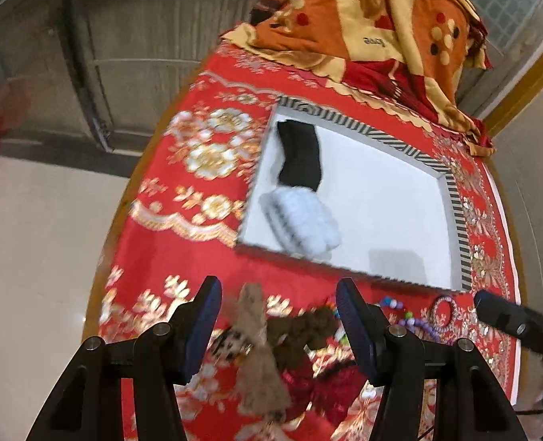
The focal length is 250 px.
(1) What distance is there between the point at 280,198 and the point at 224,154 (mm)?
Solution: I'd say 108 millimeters.
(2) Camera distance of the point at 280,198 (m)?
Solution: I'd estimate 0.244 meters.
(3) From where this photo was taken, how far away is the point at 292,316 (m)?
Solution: I'd estimate 0.220 meters.
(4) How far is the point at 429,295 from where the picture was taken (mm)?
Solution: Looks like 282 millimeters.
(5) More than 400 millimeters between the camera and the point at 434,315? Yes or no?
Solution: No
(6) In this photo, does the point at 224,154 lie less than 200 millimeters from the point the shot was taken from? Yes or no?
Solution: No
